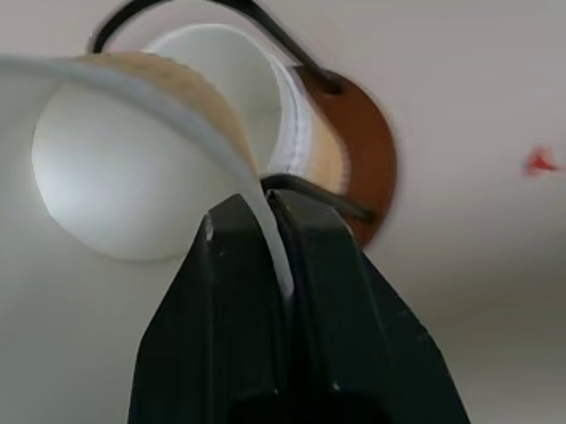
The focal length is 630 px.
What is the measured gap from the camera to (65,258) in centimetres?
14.1

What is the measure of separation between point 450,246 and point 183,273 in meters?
0.226

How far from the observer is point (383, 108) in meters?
0.296

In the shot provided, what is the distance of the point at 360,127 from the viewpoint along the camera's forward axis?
29.1 centimetres

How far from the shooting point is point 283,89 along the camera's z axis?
222mm

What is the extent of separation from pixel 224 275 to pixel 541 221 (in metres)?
0.230

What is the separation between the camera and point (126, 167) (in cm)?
13.7

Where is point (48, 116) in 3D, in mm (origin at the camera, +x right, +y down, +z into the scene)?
(-51, -21, 132)

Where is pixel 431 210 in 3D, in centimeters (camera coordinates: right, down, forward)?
(6.4, -0.1, 28.5)

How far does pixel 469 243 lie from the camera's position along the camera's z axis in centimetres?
27.9

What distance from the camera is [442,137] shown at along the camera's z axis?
0.287 metres

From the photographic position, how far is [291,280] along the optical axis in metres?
0.072

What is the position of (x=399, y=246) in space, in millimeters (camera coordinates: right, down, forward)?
(50, 15, 289)

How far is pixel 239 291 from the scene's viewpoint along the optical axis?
6.8cm
